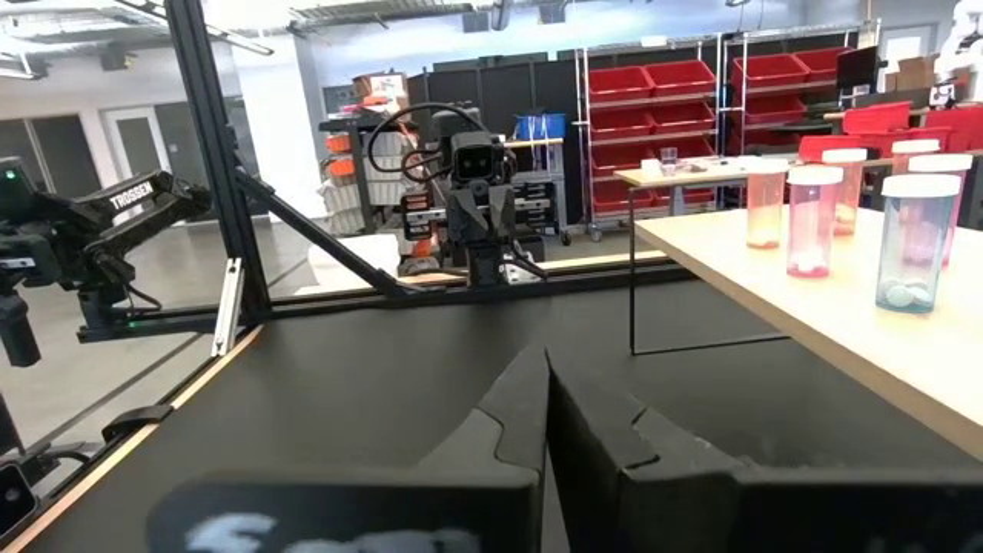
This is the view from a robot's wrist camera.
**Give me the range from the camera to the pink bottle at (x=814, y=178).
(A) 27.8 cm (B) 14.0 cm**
A

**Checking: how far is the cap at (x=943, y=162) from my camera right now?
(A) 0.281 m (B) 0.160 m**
A

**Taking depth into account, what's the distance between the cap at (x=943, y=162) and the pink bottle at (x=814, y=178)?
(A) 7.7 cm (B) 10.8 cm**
A

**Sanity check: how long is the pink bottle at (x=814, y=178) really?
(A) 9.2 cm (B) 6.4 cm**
B

